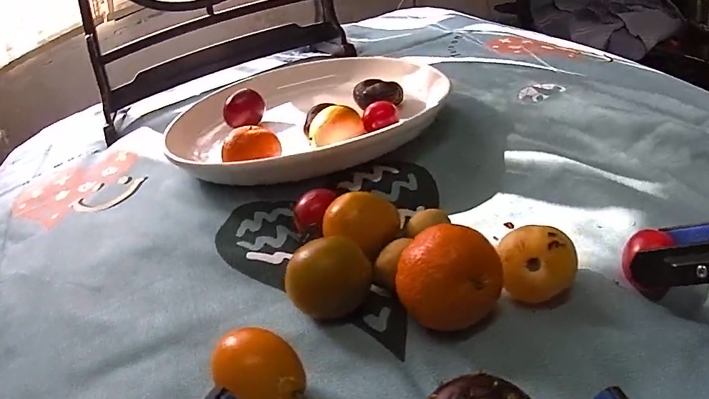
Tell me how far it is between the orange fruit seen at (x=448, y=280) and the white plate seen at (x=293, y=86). 369mm
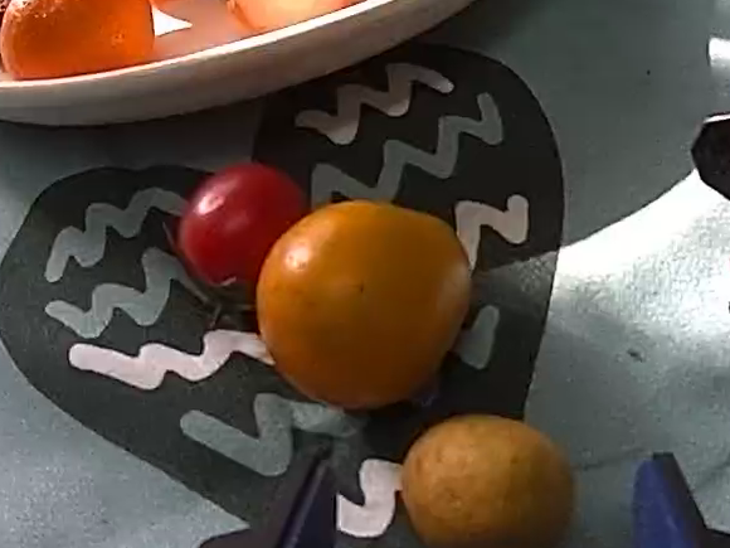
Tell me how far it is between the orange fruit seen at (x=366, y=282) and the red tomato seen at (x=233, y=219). 37mm
